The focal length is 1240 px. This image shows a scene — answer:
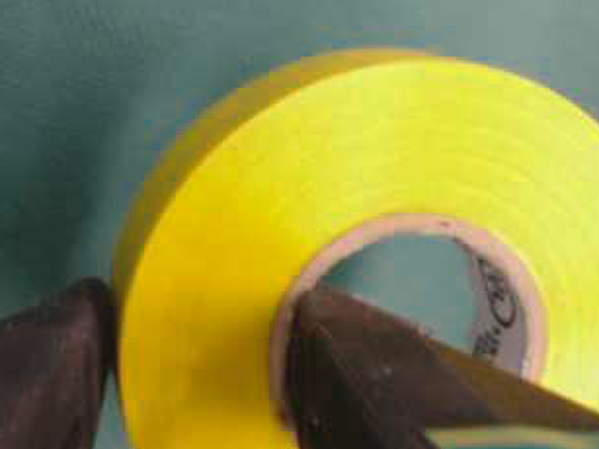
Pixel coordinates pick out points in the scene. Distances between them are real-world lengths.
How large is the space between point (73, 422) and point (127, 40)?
7.1cm

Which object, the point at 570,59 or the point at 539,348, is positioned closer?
the point at 539,348

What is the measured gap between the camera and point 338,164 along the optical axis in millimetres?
140

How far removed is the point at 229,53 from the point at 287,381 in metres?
0.063

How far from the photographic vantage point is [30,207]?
185 millimetres

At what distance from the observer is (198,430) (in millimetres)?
144

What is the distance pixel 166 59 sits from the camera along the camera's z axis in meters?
0.189

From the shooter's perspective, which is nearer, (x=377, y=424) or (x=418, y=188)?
(x=377, y=424)

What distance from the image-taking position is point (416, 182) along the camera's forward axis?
0.142m

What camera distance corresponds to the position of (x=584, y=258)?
0.147 meters

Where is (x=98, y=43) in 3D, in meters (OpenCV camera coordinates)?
(-0.030, -0.027, 0.184)

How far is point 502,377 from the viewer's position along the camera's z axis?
117 millimetres

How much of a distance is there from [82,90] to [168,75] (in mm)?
14

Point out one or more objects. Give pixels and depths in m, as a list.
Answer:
- yellow tape (410, 176): 0.142 m

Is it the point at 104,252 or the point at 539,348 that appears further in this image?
the point at 104,252

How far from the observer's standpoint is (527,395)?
0.364 feet

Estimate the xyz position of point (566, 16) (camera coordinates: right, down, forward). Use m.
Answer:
(0.044, -0.035, 0.214)
